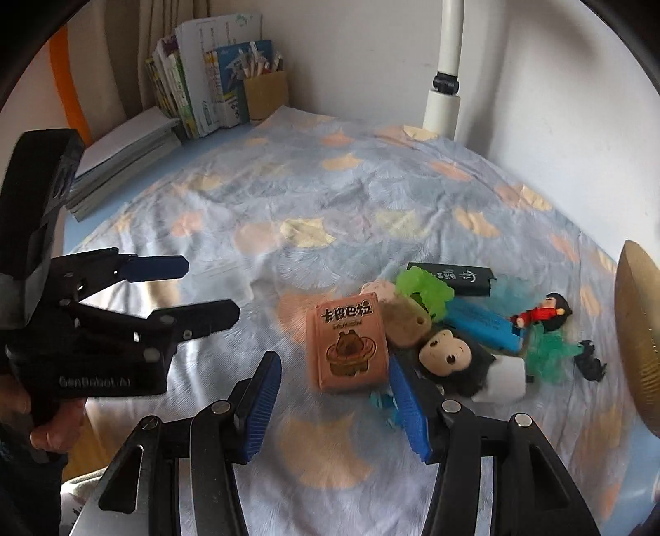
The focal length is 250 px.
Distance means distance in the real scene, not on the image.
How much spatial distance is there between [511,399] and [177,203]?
394 millimetres

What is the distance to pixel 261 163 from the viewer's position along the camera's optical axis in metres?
0.320

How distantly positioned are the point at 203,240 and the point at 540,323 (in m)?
0.313

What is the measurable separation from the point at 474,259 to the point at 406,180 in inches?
4.72

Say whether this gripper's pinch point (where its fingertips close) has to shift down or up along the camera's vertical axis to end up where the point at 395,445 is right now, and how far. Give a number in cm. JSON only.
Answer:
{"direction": "down", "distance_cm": 5.3}

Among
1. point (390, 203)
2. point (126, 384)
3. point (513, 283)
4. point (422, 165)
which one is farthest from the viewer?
point (422, 165)

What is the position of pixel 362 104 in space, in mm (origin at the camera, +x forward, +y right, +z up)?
(385, 58, 355)

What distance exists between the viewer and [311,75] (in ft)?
1.278

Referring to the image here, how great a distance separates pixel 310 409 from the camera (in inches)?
5.50

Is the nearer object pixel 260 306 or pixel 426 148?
pixel 260 306

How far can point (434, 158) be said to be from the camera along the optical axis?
11.28 inches

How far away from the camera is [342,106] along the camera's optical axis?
412 millimetres

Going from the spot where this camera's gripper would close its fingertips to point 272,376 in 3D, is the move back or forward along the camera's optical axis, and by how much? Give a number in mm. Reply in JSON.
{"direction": "back", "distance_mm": 26}

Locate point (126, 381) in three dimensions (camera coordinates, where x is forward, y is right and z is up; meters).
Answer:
(0.071, -0.082, -0.036)

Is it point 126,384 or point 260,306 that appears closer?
point 126,384

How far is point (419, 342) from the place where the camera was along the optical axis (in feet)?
0.498

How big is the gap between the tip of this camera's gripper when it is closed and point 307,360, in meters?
0.035

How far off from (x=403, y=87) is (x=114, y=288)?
503 mm

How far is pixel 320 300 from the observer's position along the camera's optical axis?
0.185 m

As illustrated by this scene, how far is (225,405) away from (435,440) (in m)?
0.068

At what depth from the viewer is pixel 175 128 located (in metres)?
0.395

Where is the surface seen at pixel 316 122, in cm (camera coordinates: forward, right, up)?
(38.4, -2.9, 30.4)

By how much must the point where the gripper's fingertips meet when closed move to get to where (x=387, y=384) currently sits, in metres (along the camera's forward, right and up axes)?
(0.009, 0.031, -0.017)

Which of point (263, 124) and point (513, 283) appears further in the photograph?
point (263, 124)

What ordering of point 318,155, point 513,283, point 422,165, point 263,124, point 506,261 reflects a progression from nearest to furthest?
1. point 513,283
2. point 506,261
3. point 422,165
4. point 318,155
5. point 263,124

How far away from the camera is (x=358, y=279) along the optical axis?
195 millimetres

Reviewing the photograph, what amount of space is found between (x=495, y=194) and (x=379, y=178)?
159 millimetres
